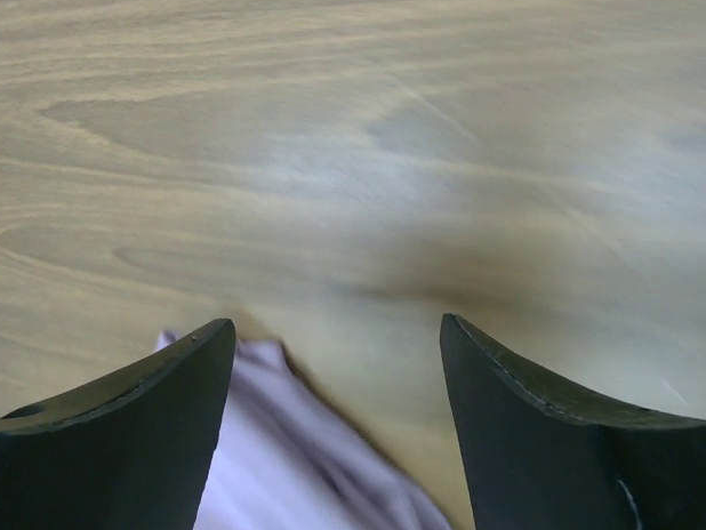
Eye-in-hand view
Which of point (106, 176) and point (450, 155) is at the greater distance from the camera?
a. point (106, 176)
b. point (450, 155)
a
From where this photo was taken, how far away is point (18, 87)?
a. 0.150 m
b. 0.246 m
b
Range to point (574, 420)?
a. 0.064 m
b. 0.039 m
a
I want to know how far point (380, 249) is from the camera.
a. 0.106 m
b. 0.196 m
b
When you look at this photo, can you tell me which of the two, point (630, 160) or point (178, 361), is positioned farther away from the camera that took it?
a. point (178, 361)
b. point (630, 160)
b
